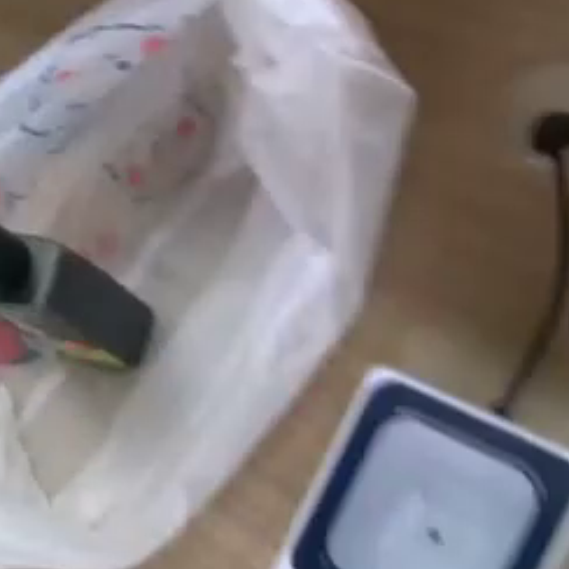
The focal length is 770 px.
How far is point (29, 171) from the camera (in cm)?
39.7
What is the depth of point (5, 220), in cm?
41.0
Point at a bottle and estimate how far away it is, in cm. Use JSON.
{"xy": [40, 287], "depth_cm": 34.1}
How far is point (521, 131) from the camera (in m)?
0.390
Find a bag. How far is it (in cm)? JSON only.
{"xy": [180, 143], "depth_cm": 43.5}
